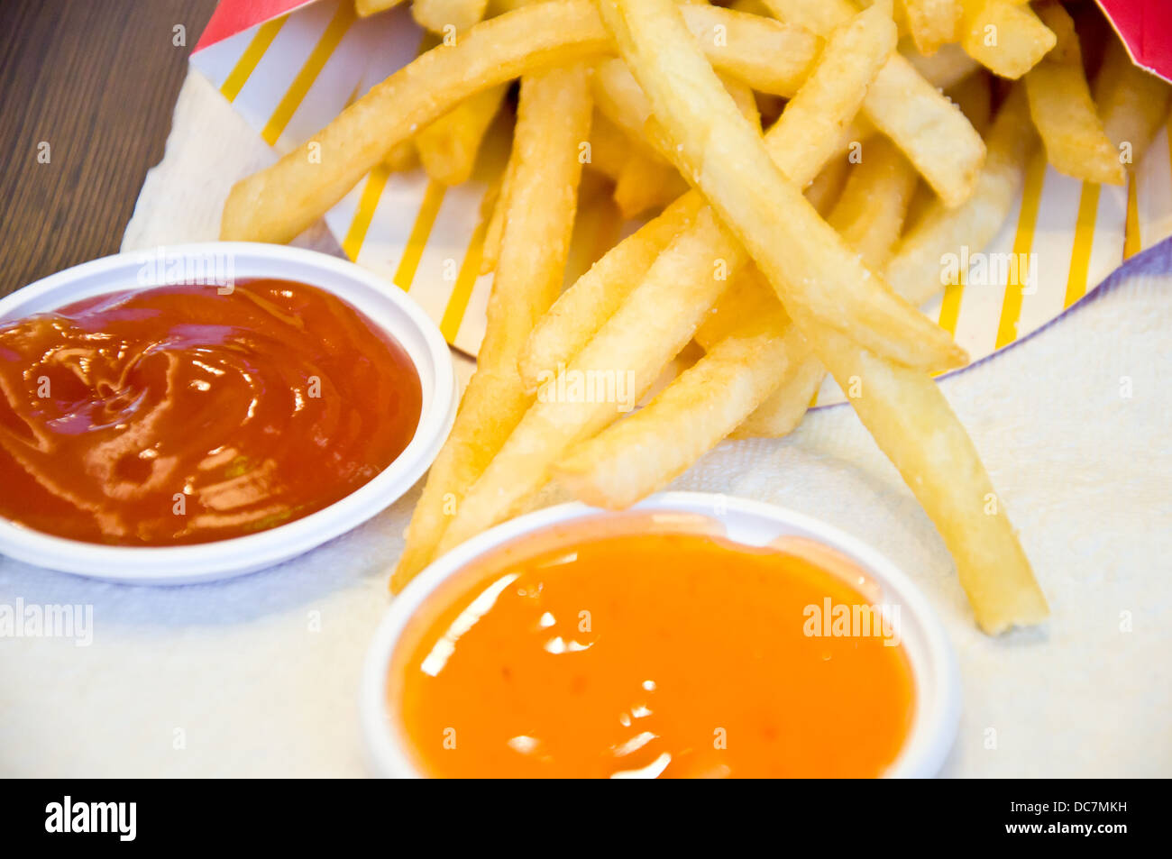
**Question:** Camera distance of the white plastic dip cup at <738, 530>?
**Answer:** The camera is 19.3 cm from the white plastic dip cup at <738, 530>.

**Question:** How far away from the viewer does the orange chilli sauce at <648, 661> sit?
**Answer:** Roughly 17.3 cm from the viewpoint.

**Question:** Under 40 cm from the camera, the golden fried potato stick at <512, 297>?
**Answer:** Yes

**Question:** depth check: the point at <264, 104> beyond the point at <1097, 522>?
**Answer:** Yes

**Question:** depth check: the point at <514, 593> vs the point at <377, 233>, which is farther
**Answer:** The point at <377, 233> is more distant.

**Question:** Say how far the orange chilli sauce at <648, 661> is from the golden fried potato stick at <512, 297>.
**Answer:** The distance is about 6.2 cm.

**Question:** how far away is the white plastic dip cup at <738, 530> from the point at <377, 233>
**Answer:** Roughly 9.5 cm in a straight line.

